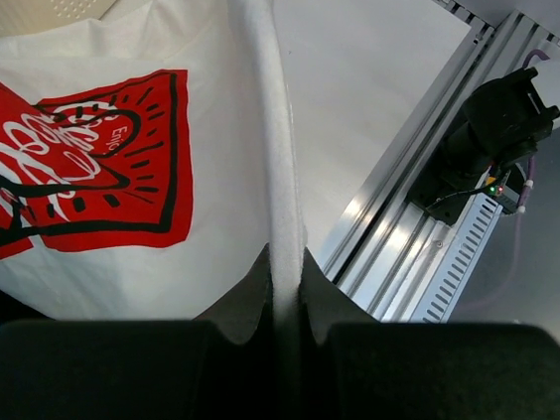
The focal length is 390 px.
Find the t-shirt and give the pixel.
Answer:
[94,191]

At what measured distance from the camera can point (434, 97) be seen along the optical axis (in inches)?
21.31

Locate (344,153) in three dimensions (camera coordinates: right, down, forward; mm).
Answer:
(83, -73, 495)

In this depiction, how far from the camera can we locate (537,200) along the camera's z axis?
51.7 cm

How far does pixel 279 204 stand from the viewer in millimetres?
108

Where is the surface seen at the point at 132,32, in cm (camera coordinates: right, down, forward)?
(-17.9, -21.6, 46.9)

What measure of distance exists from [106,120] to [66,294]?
0.20 meters

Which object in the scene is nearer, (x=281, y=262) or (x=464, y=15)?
(x=281, y=262)

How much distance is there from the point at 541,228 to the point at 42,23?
2.162 ft

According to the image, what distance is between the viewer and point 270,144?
113 mm

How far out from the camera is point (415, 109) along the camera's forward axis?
20.89 inches

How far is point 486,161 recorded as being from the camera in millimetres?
450

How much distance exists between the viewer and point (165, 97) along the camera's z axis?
1.473 ft

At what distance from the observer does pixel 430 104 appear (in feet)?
1.76

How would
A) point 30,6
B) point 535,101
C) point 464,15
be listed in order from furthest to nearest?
point 464,15
point 30,6
point 535,101

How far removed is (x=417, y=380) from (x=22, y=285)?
1.176ft

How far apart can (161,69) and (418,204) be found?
0.36m

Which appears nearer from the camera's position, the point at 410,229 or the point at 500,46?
the point at 410,229
